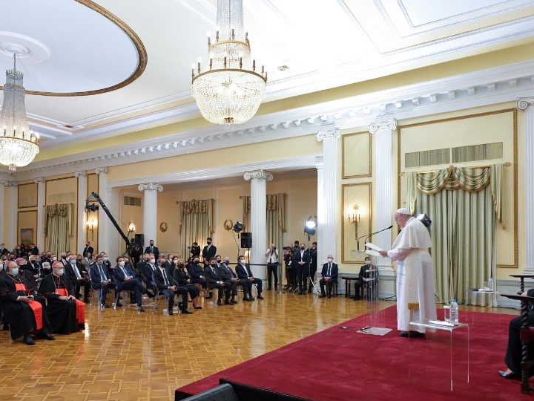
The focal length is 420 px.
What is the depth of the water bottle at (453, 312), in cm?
388.9
